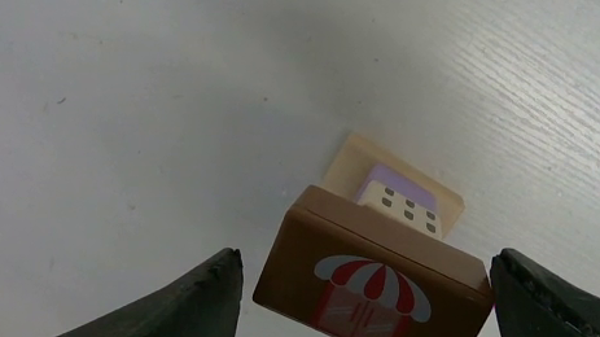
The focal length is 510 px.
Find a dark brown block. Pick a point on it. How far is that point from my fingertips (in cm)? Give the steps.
Where the fingertips would meet: pixel (366, 260), depth ~ 14.9 cm
Dark brown block: pixel (354, 274), depth ~ 13.3 cm
Ahead = object depth - fingertip depth = 13.3 - 14.9 = -1.6 cm
Right of the fingertips ~ -0.3 cm
Down from the fingertips ~ 0.1 cm
Distance = sqrt(ahead**2 + right**2 + down**2) = sqrt((-1.6)**2 + (-0.3)**2 + 0.1**2) = 1.6 cm
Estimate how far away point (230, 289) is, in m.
0.13
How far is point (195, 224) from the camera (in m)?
0.24
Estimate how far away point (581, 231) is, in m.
0.23
